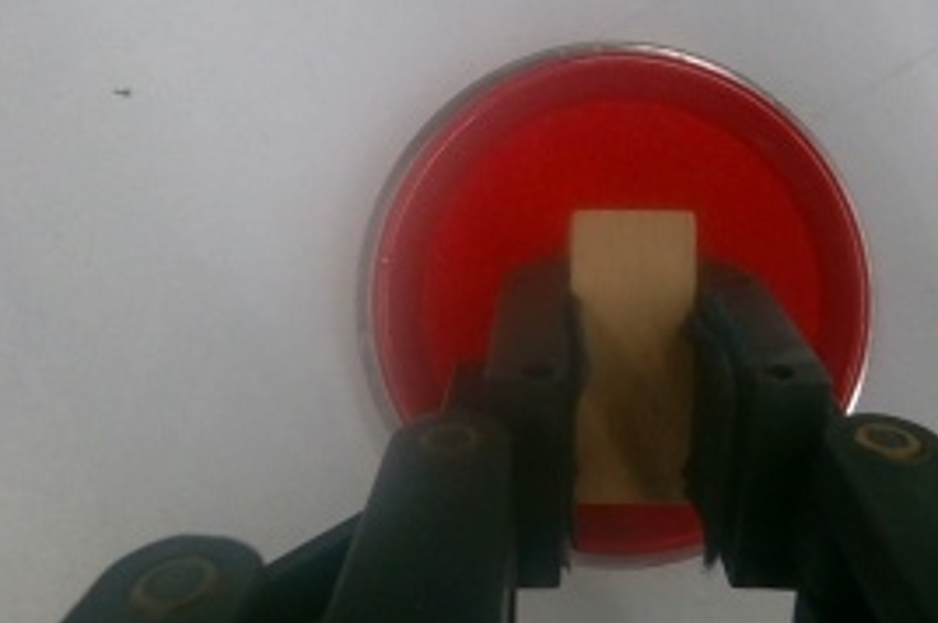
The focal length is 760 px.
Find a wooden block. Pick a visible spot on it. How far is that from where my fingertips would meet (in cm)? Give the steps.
Where the fingertips would meet: pixel (622, 345), depth ~ 11.2 cm
Wooden block: pixel (631, 246), depth ~ 9.2 cm
Forward = object depth - fingertip depth = 9.2 - 11.2 = -2.0 cm
Right of the fingertips ~ 0.0 cm
Down from the fingertips ~ -1.3 cm
Straight-line distance = sqrt(forward**2 + right**2 + down**2) = sqrt((-2.0)**2 + 0.0**2 + (-1.3)**2) = 2.4 cm
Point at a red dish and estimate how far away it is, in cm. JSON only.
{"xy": [596, 127], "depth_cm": 11.8}
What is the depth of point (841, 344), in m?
0.119
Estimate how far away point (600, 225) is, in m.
0.092
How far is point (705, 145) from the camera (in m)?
0.119
